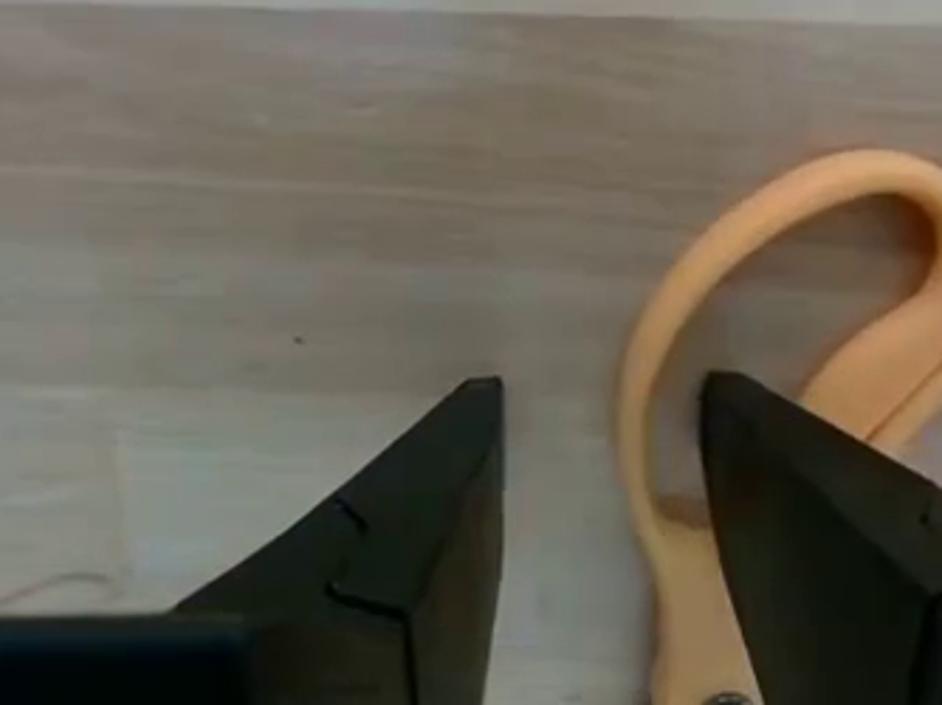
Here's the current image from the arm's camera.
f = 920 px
The distance from the fingertips to the scissors is 39 millimetres.
